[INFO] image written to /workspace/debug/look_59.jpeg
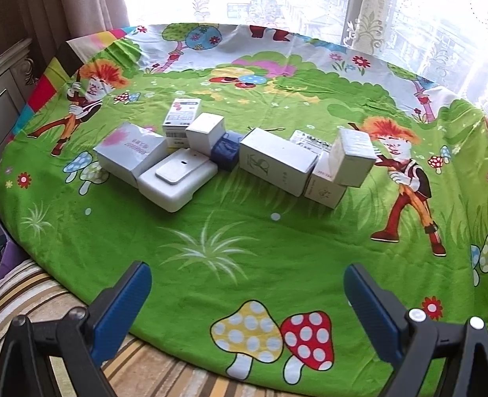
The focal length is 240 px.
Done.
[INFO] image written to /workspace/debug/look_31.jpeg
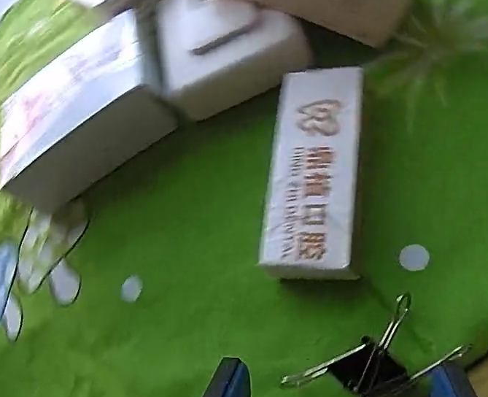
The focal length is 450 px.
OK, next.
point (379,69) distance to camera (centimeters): 17.7
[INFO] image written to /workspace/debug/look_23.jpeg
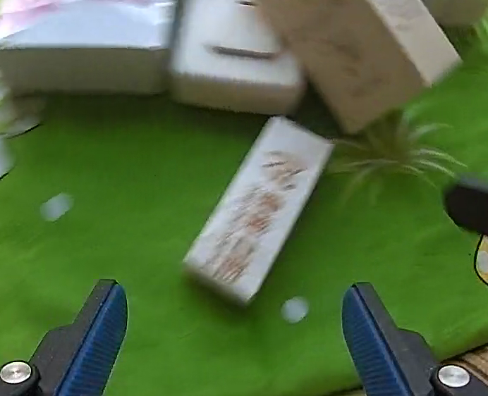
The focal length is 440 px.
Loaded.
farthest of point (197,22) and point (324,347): point (197,22)
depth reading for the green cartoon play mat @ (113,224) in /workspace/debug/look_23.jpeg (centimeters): 18.0
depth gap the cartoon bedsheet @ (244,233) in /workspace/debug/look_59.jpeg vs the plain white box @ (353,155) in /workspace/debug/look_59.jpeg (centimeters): 4.9
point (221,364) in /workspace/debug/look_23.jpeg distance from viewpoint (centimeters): 16.5
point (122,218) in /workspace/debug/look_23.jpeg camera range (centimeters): 18.2
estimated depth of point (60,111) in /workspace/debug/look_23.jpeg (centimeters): 19.6
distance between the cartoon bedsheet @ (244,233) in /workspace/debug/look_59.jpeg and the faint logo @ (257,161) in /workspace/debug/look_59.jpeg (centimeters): 8.1
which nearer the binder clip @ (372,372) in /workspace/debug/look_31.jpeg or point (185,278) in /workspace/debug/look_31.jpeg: binder clip @ (372,372) in /workspace/debug/look_31.jpeg
